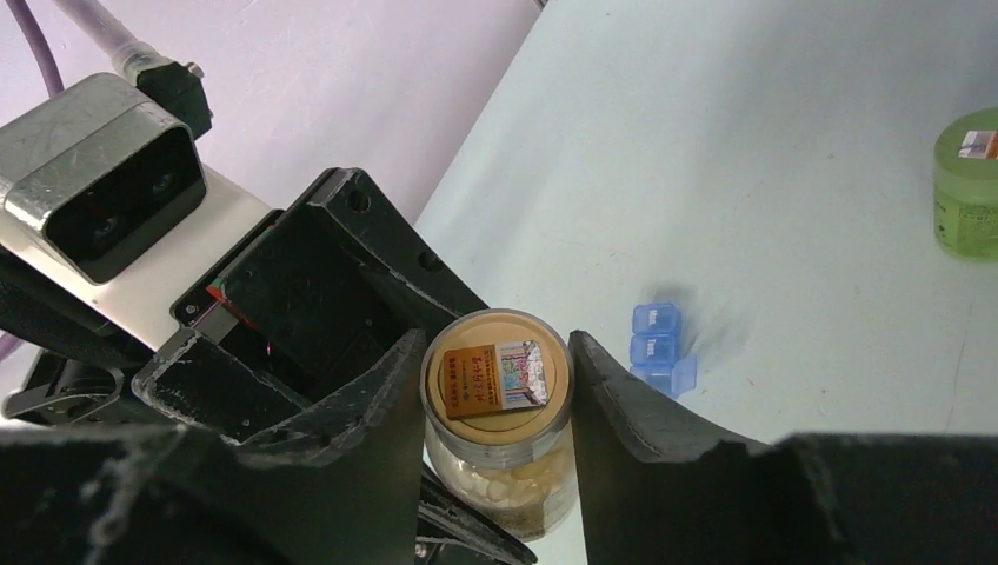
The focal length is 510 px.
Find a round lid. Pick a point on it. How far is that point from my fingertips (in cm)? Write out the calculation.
Where the fingertips would meet: pixel (501, 343), depth ~ 14.9 cm
Round lid: pixel (490, 326), depth ~ 12.9 cm
Ahead = object depth - fingertip depth = 12.9 - 14.9 = -2.0 cm
Right of the fingertips ~ -0.3 cm
Down from the fingertips ~ -0.6 cm
Distance = sqrt(ahead**2 + right**2 + down**2) = sqrt((-2.0)**2 + (-0.3)**2 + (-0.6)**2) = 2.1 cm
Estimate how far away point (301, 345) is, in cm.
17.4
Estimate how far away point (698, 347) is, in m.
0.444
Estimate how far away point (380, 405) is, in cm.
8.7
